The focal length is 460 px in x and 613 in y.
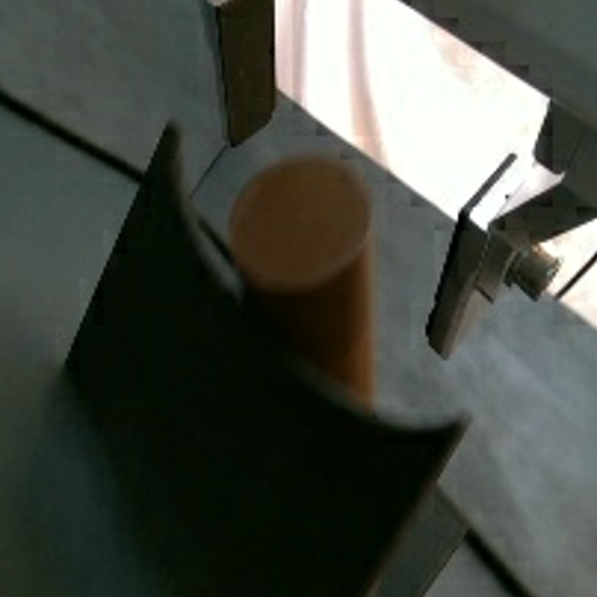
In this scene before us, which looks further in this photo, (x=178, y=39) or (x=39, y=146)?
(x=178, y=39)

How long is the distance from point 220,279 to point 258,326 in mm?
17

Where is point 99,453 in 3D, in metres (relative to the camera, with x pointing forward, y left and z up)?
(0.145, 0.063, -0.037)

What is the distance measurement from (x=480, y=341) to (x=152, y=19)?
389 mm

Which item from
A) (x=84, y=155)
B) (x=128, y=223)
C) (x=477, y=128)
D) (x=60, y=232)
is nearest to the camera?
(x=128, y=223)

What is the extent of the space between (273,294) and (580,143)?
0.072 metres

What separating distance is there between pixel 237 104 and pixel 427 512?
137mm

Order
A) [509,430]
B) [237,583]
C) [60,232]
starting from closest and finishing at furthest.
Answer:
[237,583] → [60,232] → [509,430]

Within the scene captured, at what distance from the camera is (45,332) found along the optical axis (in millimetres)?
173

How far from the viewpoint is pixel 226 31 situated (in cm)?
12.8

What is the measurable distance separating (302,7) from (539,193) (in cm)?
74.0

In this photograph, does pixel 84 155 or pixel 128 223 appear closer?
pixel 128 223

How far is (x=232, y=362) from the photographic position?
0.415 ft

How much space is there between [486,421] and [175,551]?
0.268 m

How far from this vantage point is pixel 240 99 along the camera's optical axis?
0.451 ft

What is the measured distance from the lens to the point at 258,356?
4.79 inches

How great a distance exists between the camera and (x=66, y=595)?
4.14 inches

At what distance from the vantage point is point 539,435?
0.327 metres

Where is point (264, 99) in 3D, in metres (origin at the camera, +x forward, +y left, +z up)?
(0.143, 0.010, 0.046)

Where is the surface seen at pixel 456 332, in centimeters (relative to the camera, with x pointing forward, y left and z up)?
(12.9, -4.4, -0.7)

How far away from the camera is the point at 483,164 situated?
588 mm

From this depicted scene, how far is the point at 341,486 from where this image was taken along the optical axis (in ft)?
0.343
